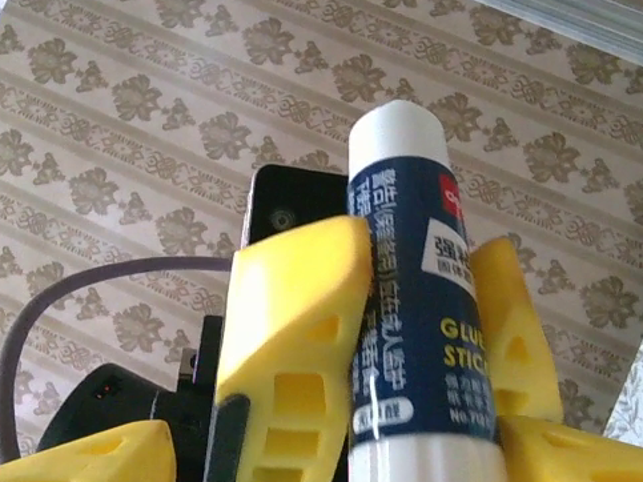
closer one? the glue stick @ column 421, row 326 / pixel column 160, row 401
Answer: the glue stick @ column 421, row 326
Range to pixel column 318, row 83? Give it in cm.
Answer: 70.0 cm
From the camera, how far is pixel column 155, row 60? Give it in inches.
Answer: 28.3 in
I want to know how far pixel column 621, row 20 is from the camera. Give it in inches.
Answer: 25.5 in
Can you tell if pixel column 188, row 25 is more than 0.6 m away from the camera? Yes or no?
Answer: yes
